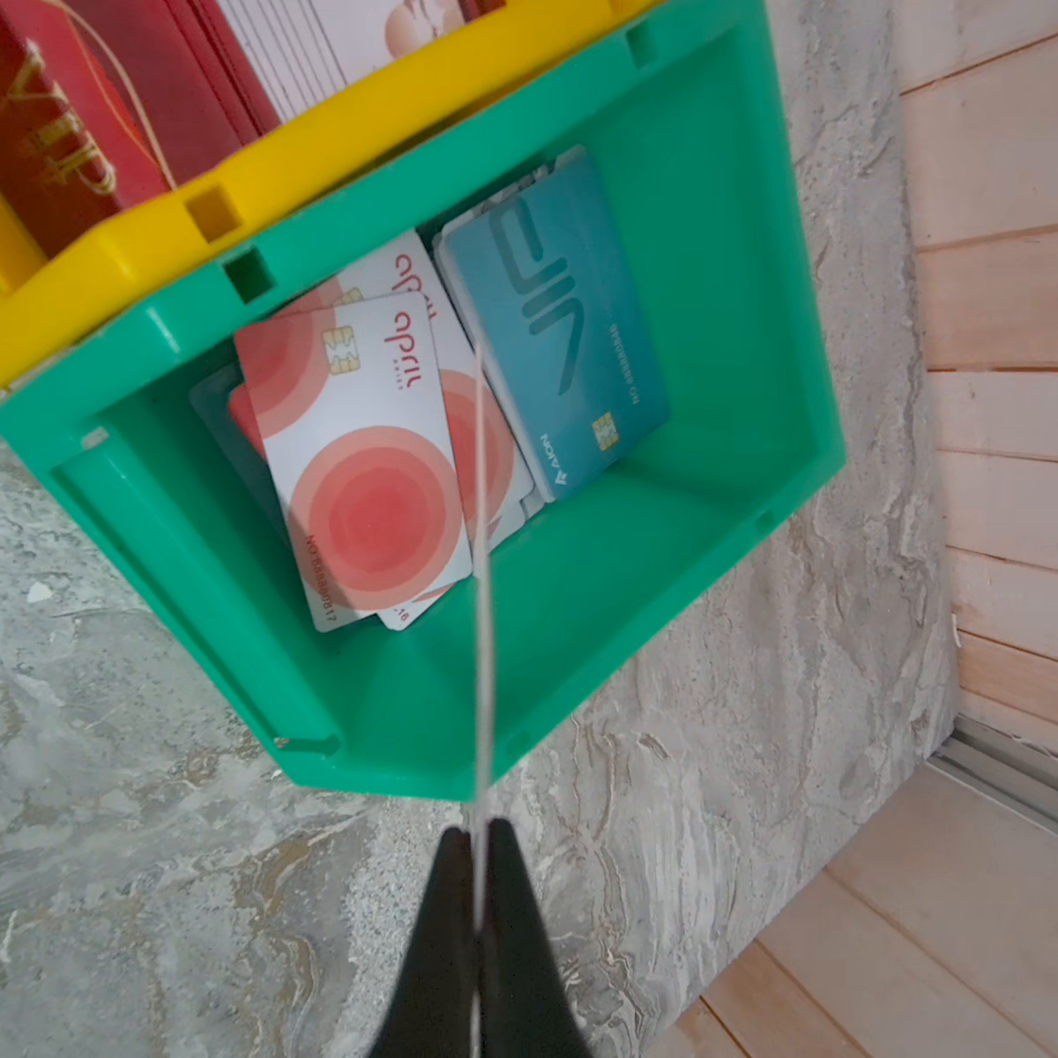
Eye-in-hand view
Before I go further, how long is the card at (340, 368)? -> approx. 3.3 inches
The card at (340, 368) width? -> approx. 2.1 inches
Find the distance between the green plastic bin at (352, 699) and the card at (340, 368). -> approx. 3.5 inches
